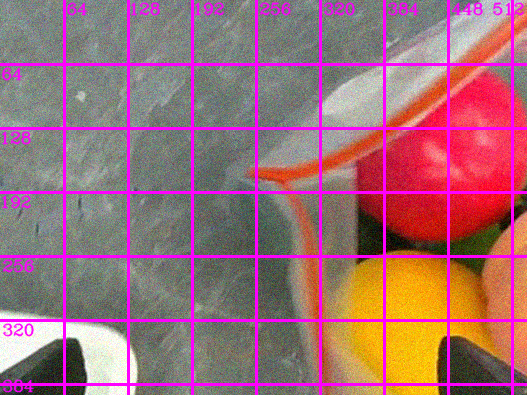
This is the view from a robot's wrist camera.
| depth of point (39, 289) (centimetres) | 37.1 |
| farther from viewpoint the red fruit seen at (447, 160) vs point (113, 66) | point (113, 66) |
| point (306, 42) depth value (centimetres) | 42.1 |
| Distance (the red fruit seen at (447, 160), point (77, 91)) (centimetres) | 23.0 |
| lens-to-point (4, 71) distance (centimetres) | 40.8 |
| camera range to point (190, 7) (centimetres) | 42.5 |
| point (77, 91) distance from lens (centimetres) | 40.6 |
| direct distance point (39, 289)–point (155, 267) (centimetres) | 6.5 |
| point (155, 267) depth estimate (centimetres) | 37.7 |
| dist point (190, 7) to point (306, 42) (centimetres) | 7.4 |
